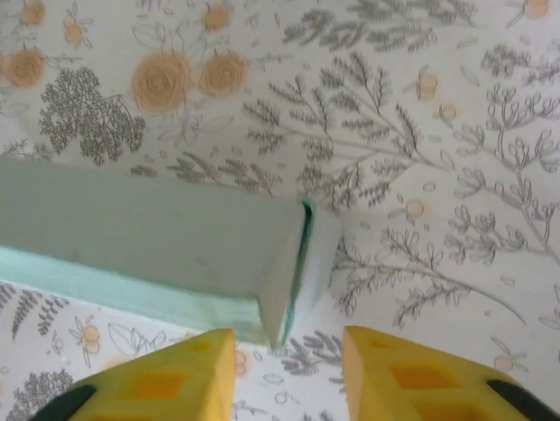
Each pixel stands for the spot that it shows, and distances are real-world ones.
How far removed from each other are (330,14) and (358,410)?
20.5cm

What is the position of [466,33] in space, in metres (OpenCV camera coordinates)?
(0.103, -0.097, 0.190)

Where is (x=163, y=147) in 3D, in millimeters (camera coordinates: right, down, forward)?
(-73, -39, 222)

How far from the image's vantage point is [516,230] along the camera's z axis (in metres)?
0.18

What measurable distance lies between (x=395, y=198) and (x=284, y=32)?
0.391ft

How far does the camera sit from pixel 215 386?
0.08 meters

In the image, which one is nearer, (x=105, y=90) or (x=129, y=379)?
(x=129, y=379)

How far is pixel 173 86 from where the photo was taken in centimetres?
22.4

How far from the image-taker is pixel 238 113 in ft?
0.70

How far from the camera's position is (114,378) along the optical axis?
0.221ft

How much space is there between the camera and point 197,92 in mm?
220

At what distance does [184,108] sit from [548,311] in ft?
0.76

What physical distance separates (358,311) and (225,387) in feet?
0.39

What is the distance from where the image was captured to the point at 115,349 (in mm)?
219

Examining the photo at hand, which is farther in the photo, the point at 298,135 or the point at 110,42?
the point at 110,42

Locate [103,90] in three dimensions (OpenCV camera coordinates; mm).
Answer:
(-117, -79, 234)

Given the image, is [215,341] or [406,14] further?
[406,14]

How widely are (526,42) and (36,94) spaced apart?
0.31 meters

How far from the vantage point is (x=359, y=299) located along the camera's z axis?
0.19 meters

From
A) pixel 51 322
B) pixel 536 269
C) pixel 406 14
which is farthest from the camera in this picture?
pixel 51 322

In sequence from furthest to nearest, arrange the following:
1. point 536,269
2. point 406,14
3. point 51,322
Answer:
point 51,322 → point 406,14 → point 536,269

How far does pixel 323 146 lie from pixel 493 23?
113 mm

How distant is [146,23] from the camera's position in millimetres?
231
